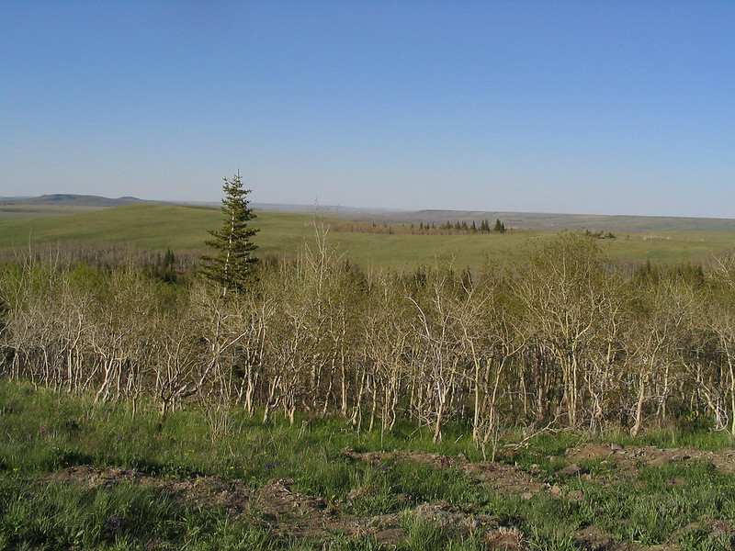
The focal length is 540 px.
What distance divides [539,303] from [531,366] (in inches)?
200

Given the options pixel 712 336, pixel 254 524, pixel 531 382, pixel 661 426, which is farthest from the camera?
pixel 531 382

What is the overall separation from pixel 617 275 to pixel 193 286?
2979 cm

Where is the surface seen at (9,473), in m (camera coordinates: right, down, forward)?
(-4.21, 2.33, 6.35)

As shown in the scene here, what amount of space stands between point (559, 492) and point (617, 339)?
43.2 feet

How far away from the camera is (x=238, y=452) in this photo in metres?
8.88

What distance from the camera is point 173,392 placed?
1296cm

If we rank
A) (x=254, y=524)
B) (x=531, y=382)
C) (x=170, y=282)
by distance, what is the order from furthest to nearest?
(x=170, y=282) > (x=531, y=382) > (x=254, y=524)

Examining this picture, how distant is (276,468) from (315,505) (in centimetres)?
166

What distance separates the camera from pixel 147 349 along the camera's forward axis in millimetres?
23531

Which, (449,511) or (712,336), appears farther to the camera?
(712,336)

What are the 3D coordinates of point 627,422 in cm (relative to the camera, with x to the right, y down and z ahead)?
(870, 493, 1805)

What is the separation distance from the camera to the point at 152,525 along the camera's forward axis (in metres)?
5.45

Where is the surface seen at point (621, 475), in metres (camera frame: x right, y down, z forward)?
(4.06, 3.19, 8.63)

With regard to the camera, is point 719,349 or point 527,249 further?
point 527,249

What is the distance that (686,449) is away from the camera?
10508 mm

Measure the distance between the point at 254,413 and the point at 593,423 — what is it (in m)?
9.40

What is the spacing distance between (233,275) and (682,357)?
31.0 m

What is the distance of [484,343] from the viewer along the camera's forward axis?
17188mm

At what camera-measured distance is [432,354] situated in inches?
555

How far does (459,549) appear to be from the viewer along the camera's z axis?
5082mm

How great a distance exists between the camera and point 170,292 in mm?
48719
